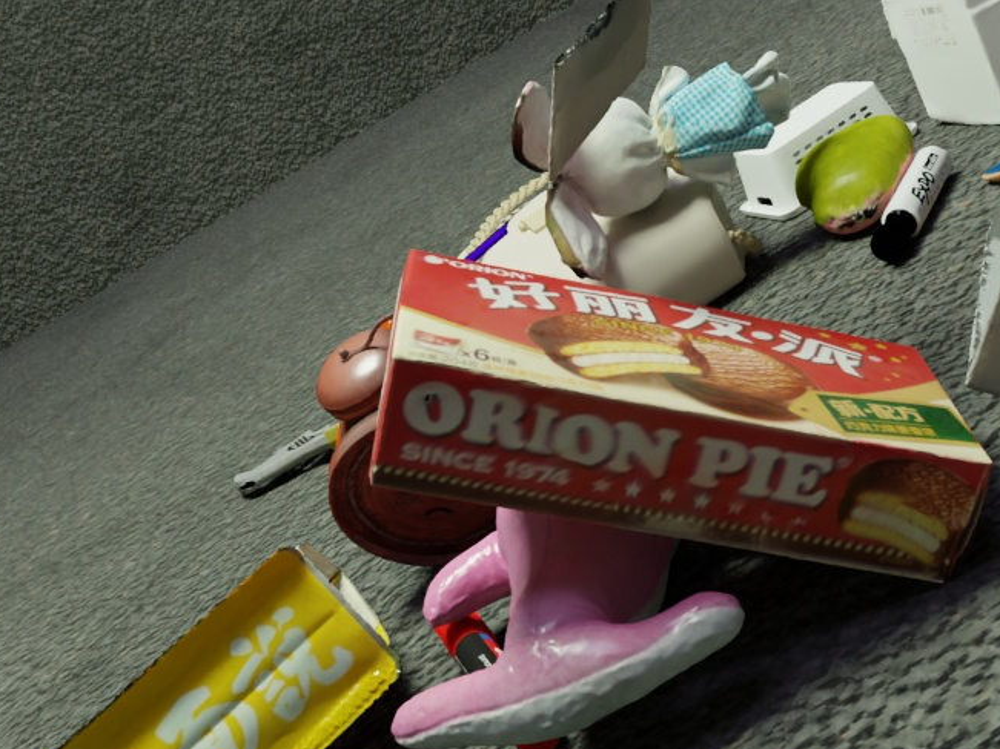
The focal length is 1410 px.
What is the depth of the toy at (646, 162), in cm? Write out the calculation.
Edges: (516, 116), (787, 116)
Physical span parallel to the image plane ≈ 17.9 cm
Span in the image = 787 − 516 = 271 px
Distance from the camera = focal length × physical span ÷ span in the image = 1410 × 17.9 ÷ 271 = 93.1 cm
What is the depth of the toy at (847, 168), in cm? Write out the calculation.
Edges: (892, 114), (828, 233)
Physical span parallel to the image plane ≈ 9.1 cm
Span in the image = √((892 − 828)² + (233 − 114)²) = 135 px
Distance from the camera = focal length × physical span ÷ span in the image = 1410 × 9.1 ÷ 135 = 95.0 cm
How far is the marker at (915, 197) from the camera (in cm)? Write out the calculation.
Edges: (939, 147), (884, 261)
Physical span parallel to the image plane ≈ 8.0 cm
Span in the image = √((939 − 884)² + (261 − 147)²) = 127 px
Distance from the camera = focal length × physical span ÷ span in the image = 1410 × 8.0 ÷ 127 = 88.8 cm
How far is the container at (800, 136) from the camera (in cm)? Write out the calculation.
Edges: (739, 208), (880, 91)
Physical span parallel to the image plane ≈ 13.8 cm
Span in the image = √((880 − 739)² + (208 − 91)²) = 183 px
Distance from the camera = focal length × physical span ÷ span in the image = 1410 × 13.8 ÷ 183 = 106.3 cm
